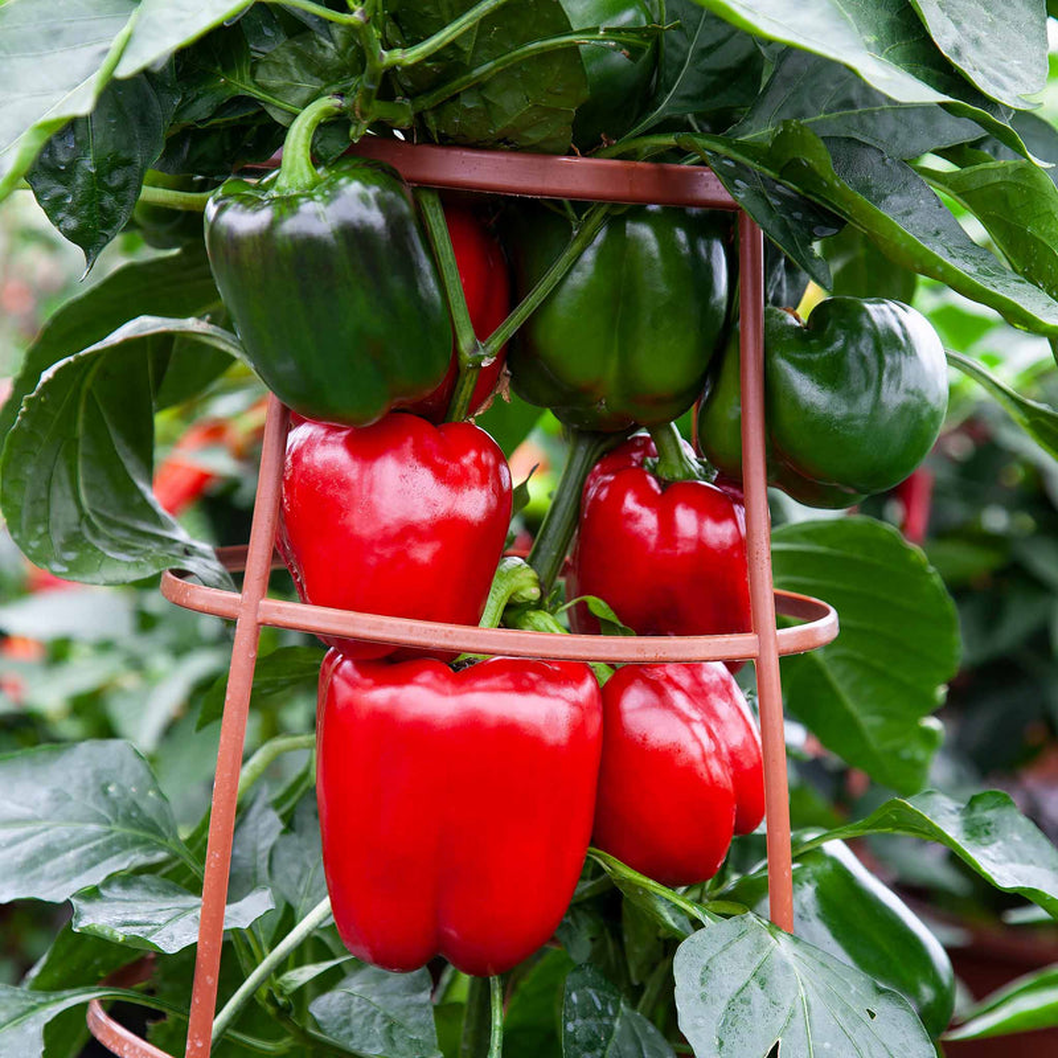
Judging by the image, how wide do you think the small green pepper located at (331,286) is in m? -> Around 0.084 metres.
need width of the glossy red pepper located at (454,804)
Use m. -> Around 0.090 metres.
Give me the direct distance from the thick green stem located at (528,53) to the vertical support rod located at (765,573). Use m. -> Around 0.178 metres.
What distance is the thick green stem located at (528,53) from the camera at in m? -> Around 0.550 metres.
